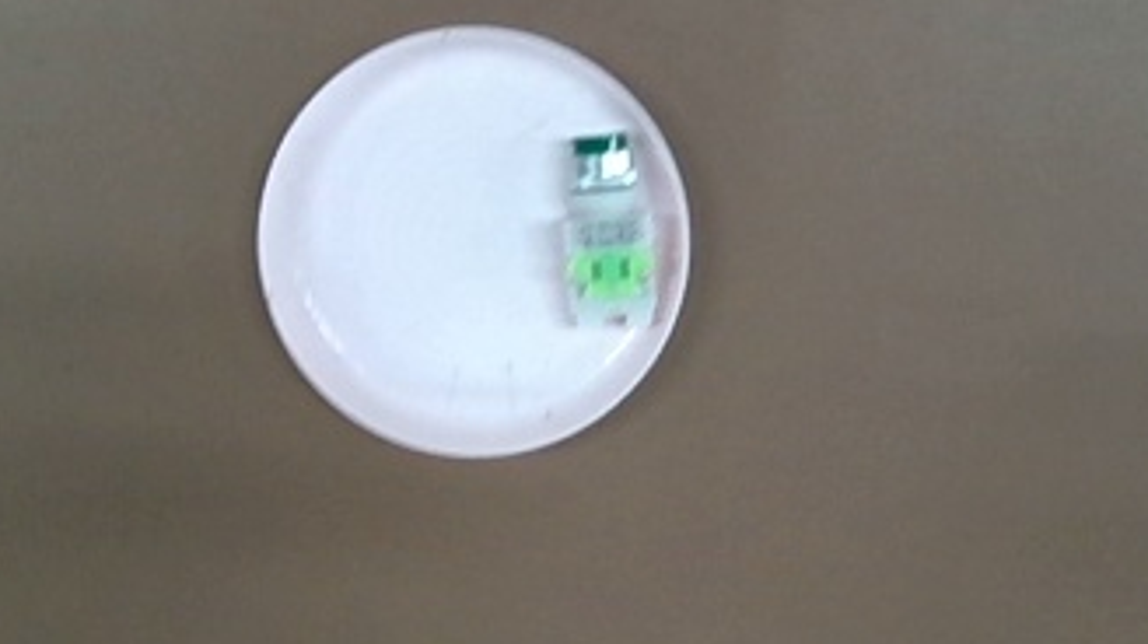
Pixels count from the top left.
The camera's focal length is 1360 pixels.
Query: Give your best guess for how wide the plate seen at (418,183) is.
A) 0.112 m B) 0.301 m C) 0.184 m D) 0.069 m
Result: C) 0.184 m
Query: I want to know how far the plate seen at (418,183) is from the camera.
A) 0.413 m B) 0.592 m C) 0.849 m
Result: B) 0.592 m
